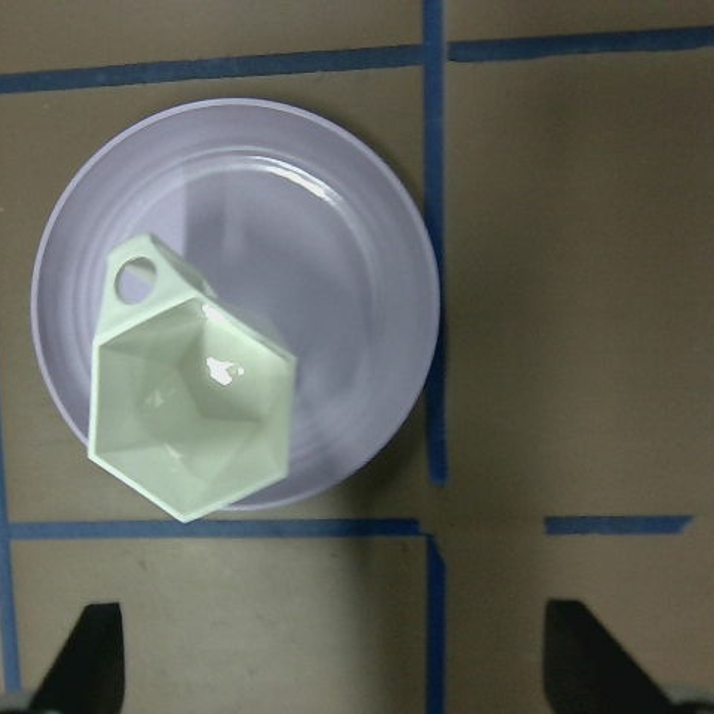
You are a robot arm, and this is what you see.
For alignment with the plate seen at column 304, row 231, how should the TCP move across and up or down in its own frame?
It's 0.002 metres to the left and 0.102 metres up in the gripper's frame.
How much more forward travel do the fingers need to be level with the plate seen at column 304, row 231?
About 0.198 metres along the axis.
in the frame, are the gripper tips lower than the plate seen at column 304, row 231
Yes.
